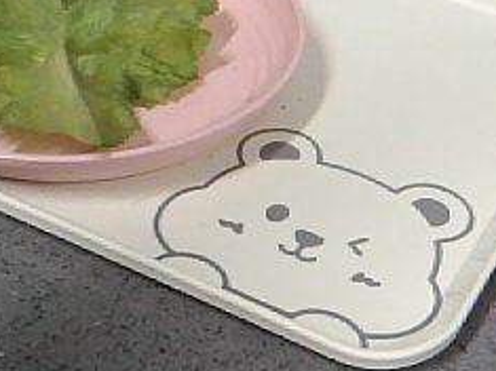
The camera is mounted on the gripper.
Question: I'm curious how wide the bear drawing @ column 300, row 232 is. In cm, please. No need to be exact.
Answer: About 11 centimetres.

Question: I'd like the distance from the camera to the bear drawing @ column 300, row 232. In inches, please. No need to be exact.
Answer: About 16 inches.

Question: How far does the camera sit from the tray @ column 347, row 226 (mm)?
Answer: About 417 millimetres.

